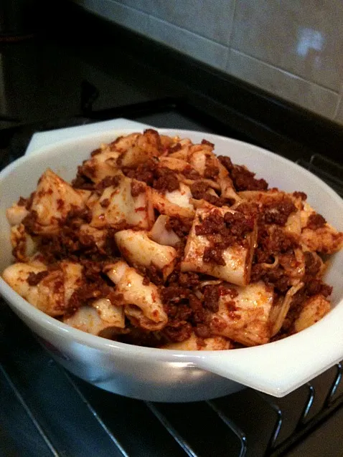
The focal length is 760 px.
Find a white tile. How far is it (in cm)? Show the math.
Location: (283, 84)
Endpoints: (229, 59), (335, 108)
Size in the image = √((335 - 229)² + (108 - 59)²) = 117 px
Actual size ≈ 15.0 cm
Distance = focal length × actual size / size in the image = 760 × 15.0 / 117 = 97.4 cm
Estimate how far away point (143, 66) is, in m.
1.188
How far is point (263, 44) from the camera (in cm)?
98.5
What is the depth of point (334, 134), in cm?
92.7
